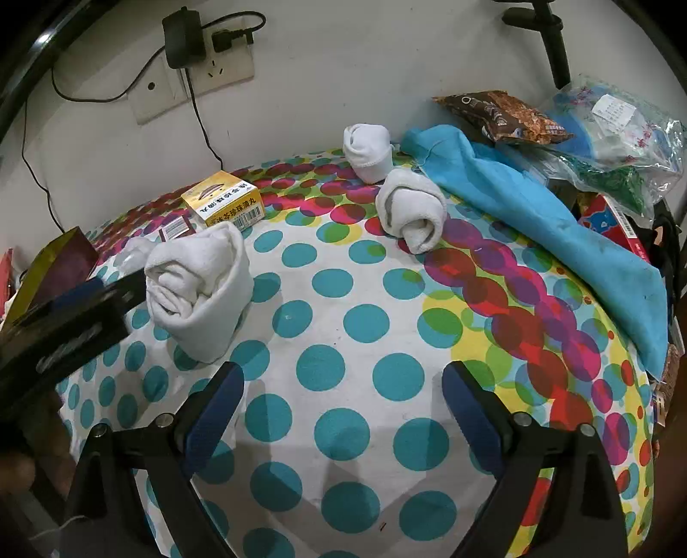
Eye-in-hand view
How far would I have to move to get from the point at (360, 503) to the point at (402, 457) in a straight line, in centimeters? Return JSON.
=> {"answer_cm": 2.8}
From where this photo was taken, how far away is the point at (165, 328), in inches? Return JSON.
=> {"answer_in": 4.0}
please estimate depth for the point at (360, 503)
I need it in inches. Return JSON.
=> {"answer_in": 3.3}
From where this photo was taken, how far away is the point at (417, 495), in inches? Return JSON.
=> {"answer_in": 3.3}
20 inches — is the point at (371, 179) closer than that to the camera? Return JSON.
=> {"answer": true}
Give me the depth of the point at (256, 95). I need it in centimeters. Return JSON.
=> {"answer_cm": 23.5}
